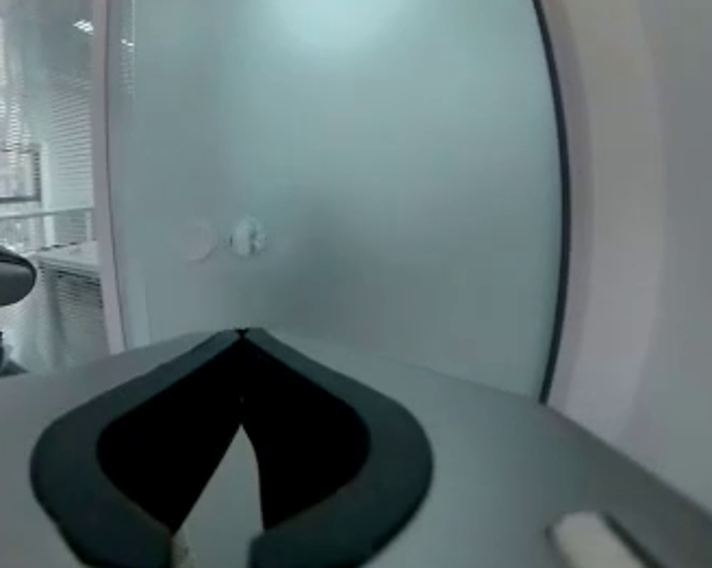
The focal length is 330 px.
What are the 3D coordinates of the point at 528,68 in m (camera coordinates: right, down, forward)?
(0.412, -0.426, 0.622)

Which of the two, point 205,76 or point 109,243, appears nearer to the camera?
point 205,76

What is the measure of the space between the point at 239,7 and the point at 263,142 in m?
0.165

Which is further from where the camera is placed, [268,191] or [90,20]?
[90,20]

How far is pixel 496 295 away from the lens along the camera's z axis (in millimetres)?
793

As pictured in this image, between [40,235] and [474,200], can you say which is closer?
[474,200]

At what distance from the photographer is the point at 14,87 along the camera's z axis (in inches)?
27.06

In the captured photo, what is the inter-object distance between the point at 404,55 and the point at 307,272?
1.840 ft

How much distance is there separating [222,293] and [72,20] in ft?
3.993

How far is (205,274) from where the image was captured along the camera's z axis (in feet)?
1.101

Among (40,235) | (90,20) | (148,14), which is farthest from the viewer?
(40,235)

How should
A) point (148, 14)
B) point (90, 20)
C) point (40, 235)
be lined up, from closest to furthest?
point (148, 14), point (90, 20), point (40, 235)

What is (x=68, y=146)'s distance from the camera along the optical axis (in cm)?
75.9

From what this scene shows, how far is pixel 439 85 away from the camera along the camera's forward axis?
647 millimetres

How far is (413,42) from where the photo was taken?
620 mm

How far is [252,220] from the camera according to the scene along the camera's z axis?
0.347 meters

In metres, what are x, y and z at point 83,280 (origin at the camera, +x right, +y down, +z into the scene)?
(-0.945, 0.056, 0.937)

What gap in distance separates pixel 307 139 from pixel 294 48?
11.4 cm

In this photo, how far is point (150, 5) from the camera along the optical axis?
0.208 metres

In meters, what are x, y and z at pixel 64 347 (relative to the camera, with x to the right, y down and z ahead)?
(-1.157, 0.367, 1.073)

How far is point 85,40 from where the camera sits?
621 mm

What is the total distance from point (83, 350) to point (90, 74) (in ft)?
3.491

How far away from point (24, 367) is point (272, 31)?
6.369 feet
